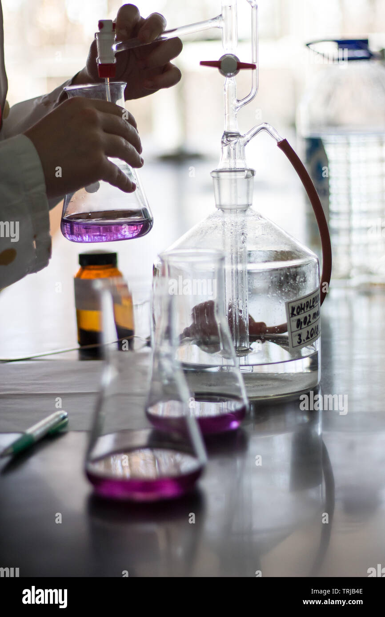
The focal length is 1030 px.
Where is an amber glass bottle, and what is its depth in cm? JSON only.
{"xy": [93, 305], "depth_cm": 113.3}
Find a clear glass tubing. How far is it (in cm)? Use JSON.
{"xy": [172, 33], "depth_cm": 97.8}
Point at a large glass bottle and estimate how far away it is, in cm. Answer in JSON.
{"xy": [259, 290], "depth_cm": 85.9}
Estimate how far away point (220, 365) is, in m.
0.81
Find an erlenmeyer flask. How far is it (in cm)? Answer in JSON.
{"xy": [128, 422], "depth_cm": 71.6}
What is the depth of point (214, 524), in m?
0.68
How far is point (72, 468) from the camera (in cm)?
75.5
